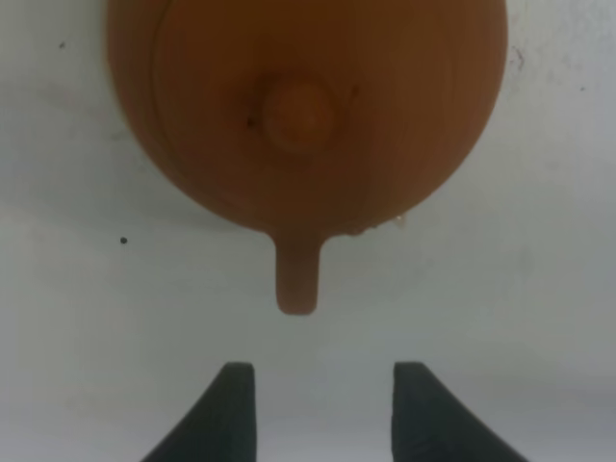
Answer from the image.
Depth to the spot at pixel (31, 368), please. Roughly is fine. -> Along the camera's viewing axis, the spot at pixel (31, 368) is 26cm out.
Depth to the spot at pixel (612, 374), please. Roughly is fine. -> Along the camera's viewing axis, the spot at pixel (612, 374) is 26cm out.
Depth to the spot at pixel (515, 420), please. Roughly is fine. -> Along the camera's viewing axis, the spot at pixel (515, 420) is 28cm out.
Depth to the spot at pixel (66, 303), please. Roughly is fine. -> Along the camera's viewing axis, the spot at pixel (66, 303) is 24cm out.
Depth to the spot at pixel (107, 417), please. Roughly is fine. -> Along the camera's viewing axis, the spot at pixel (107, 417) is 28cm out.
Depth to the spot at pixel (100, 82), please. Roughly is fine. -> Along the camera's viewing axis, the spot at pixel (100, 82) is 19cm out.
